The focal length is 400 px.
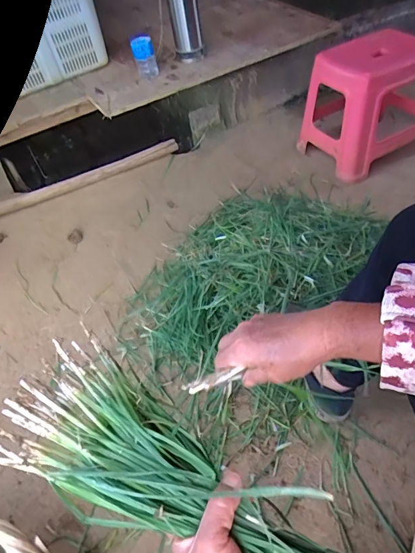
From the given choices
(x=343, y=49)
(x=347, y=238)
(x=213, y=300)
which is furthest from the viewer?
(x=343, y=49)

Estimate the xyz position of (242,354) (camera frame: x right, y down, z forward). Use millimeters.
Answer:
(33, 74, 384)

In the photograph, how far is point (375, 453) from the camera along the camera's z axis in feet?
2.364

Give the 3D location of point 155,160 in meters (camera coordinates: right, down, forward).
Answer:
(-0.178, -0.398, 1.362)

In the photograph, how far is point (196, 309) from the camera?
0.868 metres

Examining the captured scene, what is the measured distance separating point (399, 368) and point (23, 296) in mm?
943

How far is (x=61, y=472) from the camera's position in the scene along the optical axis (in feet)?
1.215

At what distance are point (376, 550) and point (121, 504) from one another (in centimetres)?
48.9

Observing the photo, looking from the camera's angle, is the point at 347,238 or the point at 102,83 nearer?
the point at 347,238

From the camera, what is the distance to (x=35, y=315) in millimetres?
996

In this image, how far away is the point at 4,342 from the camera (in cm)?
95.3

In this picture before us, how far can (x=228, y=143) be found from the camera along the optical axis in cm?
145.2

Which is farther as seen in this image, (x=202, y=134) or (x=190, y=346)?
(x=202, y=134)

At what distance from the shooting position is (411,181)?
1.244 meters

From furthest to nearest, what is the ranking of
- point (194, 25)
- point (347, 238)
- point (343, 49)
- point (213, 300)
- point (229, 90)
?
point (229, 90), point (194, 25), point (343, 49), point (347, 238), point (213, 300)

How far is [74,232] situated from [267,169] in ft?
2.169

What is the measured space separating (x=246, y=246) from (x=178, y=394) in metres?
0.358

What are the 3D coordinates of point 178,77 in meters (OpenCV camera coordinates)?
(-0.092, -0.641, 1.268)

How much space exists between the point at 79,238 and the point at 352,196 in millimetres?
809

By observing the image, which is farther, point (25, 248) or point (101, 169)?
point (101, 169)

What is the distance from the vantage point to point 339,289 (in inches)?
34.61

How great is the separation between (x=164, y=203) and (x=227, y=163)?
11.62 inches

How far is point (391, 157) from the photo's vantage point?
1229 millimetres
